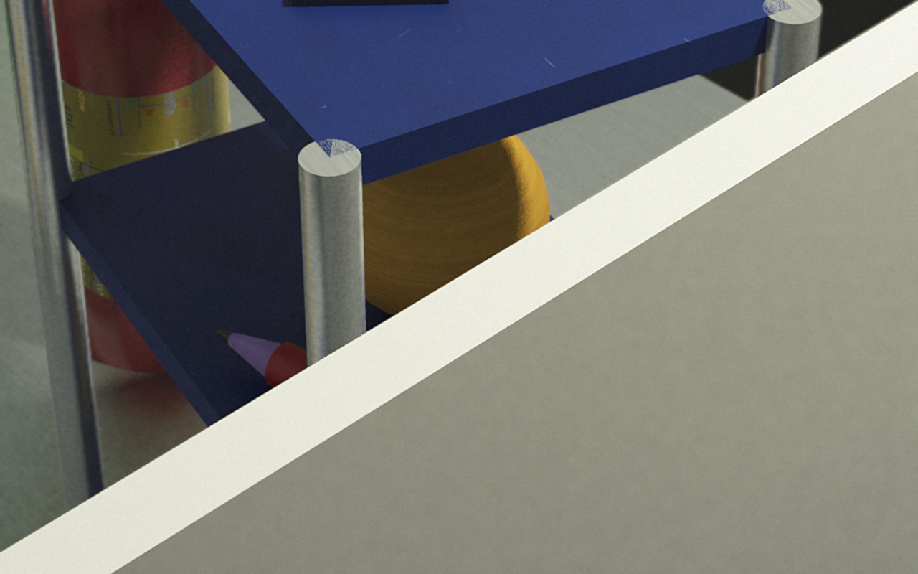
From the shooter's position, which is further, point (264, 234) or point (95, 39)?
point (95, 39)

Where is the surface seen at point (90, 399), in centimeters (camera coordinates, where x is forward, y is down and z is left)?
(109.7, 4.5, 14.7)

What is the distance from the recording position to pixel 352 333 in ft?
2.621

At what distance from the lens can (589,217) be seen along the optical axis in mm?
638

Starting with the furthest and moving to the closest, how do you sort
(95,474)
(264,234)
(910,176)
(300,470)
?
(95,474) → (264,234) → (910,176) → (300,470)

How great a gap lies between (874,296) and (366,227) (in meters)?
0.255

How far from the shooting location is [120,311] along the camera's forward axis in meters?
1.213

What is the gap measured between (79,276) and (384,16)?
10.92 inches

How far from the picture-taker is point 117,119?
114.6 centimetres

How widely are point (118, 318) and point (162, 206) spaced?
0.645ft

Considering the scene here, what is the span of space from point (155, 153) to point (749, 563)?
0.481 m

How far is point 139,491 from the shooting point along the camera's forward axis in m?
0.565

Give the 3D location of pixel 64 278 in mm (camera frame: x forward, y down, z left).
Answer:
(1054, -3, 151)

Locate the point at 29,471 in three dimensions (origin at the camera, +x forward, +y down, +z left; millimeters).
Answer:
(1182, 79, 185)

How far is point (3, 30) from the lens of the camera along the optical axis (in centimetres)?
144.9

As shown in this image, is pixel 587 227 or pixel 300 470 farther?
pixel 587 227

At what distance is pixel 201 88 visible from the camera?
115.3 cm

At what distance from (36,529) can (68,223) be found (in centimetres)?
18.0

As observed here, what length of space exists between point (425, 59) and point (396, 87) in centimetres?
1.7

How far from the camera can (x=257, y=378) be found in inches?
37.48

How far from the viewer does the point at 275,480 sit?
572 millimetres

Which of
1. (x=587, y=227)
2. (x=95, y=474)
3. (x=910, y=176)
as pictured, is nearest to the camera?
(x=587, y=227)

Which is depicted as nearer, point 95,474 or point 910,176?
point 910,176
